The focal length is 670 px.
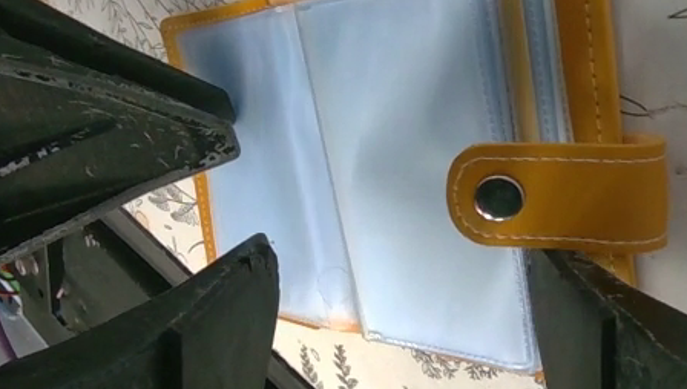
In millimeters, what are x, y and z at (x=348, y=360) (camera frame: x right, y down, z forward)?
(2, 55, 224)

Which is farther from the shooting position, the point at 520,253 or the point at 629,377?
the point at 520,253

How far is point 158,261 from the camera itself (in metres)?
0.30

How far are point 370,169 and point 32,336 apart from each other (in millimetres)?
354

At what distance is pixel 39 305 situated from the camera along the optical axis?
40.7cm

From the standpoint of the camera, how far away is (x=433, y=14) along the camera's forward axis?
14.2cm

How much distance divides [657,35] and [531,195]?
3.9 centimetres

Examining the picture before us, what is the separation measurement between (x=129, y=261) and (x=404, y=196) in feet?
0.65

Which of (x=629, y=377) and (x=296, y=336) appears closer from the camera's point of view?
(x=629, y=377)

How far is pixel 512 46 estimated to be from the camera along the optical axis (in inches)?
5.30

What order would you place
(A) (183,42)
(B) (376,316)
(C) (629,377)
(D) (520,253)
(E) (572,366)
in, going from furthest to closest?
(A) (183,42) > (B) (376,316) > (D) (520,253) > (E) (572,366) > (C) (629,377)

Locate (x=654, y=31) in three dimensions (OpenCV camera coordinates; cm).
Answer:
(6.0, -3.2, 12.2)

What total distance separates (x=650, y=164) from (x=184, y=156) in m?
0.13

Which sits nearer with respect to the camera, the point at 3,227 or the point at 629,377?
the point at 629,377

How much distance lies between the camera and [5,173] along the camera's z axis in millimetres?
179

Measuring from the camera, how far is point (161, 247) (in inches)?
11.61

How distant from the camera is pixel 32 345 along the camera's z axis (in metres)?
0.45

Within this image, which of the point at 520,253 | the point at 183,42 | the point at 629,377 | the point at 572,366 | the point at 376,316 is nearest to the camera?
the point at 629,377

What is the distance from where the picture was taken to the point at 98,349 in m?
0.09

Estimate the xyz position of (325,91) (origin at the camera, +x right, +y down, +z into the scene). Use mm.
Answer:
(-4, -27, 171)

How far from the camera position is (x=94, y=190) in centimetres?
19.4

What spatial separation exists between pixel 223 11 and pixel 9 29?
0.192ft

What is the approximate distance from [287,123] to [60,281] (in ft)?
0.79
